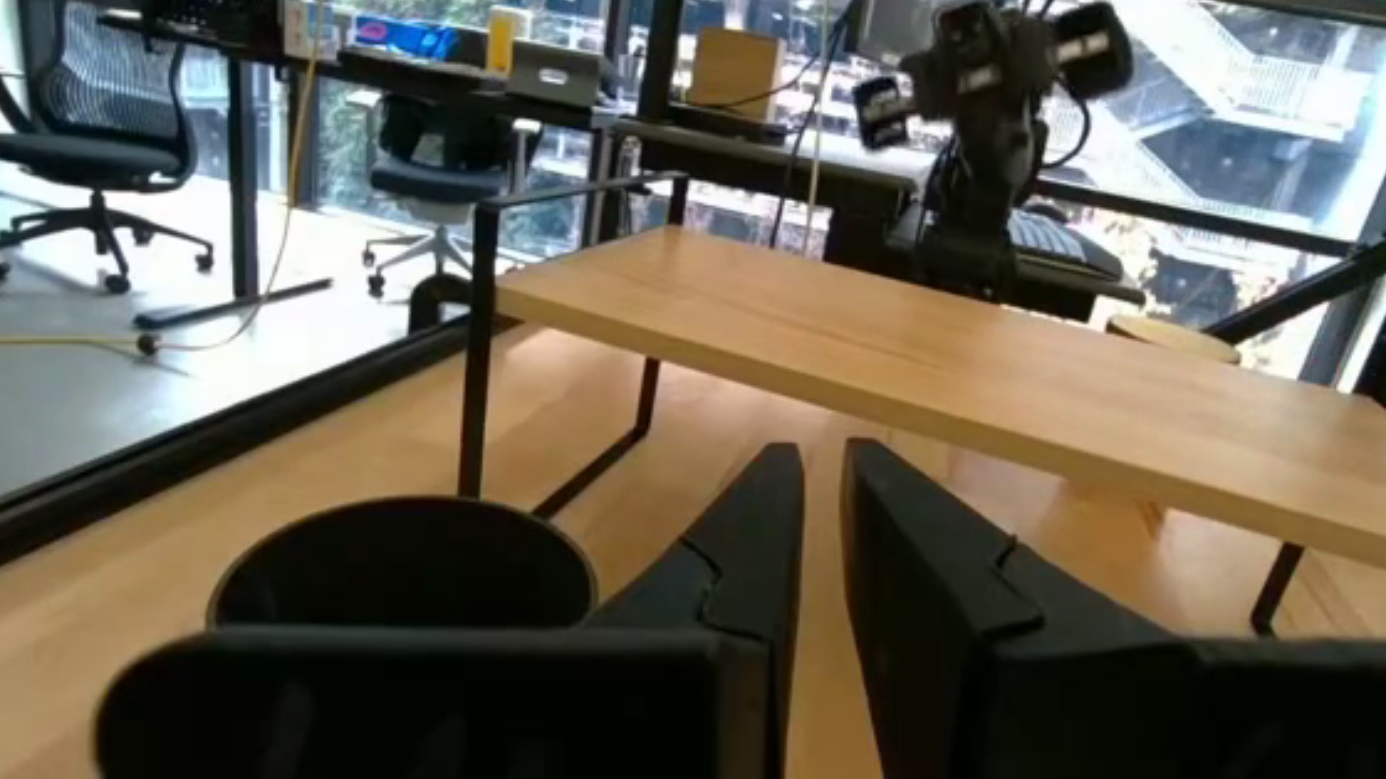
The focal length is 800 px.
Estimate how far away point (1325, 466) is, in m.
0.319
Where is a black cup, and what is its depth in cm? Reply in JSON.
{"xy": [404, 560], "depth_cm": 20.2}
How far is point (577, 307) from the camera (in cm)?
32.8
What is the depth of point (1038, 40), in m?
0.561
